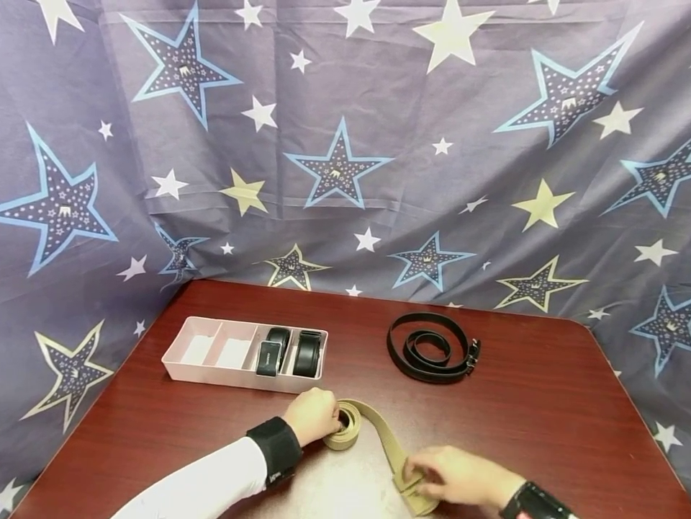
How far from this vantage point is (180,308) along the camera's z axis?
0.798 m

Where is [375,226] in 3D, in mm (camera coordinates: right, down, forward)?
(64, -76, 743)

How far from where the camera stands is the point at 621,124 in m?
0.572

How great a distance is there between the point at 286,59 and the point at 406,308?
25.29 inches

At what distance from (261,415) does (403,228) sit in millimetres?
472

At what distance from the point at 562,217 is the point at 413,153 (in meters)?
0.297

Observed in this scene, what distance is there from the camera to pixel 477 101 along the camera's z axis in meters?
0.573

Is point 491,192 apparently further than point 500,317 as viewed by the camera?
No

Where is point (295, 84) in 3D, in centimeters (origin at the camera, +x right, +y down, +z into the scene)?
(-7.9, -30.8, 55.8)

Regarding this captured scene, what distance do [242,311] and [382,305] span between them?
33.7 cm

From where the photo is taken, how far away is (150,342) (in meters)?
0.733

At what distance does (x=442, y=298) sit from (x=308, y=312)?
0.327 m

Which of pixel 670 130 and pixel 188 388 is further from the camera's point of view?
pixel 188 388

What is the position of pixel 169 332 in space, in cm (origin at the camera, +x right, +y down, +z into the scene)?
(-37.1, 17.2, 73.4)

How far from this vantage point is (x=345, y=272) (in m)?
0.866

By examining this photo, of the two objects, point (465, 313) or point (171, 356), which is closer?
point (171, 356)

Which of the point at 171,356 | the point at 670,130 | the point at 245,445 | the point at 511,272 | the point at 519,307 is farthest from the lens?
the point at 519,307

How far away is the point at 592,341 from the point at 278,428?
2.404 feet

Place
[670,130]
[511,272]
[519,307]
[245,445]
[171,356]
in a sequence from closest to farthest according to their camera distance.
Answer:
[245,445] < [670,130] < [171,356] < [511,272] < [519,307]

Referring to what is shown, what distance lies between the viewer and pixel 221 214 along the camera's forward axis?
756 mm

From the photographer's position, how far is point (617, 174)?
57.8cm

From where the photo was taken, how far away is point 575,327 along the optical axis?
0.844 meters

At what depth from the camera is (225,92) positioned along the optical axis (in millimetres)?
590
